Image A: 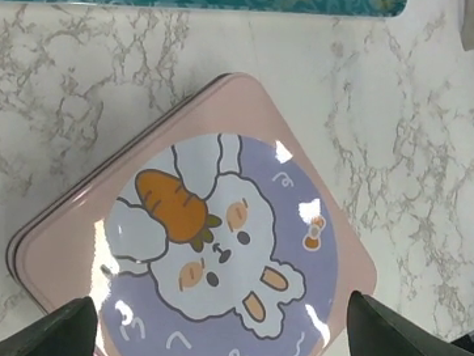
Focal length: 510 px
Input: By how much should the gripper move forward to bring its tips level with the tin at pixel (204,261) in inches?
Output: approx. 4.0 inches
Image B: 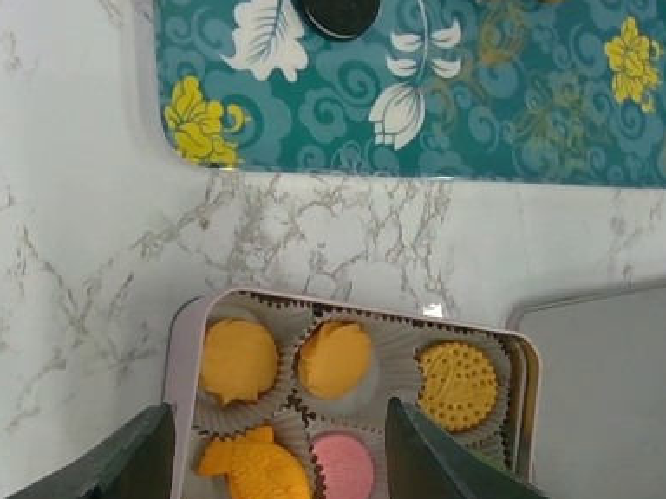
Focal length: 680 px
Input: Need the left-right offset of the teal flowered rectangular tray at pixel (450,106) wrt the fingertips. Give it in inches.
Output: right: 3.9 inches
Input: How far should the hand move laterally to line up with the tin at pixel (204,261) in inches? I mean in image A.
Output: left: 0.4 inches
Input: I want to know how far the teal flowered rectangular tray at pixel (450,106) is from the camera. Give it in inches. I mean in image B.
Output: approx. 15.7 inches
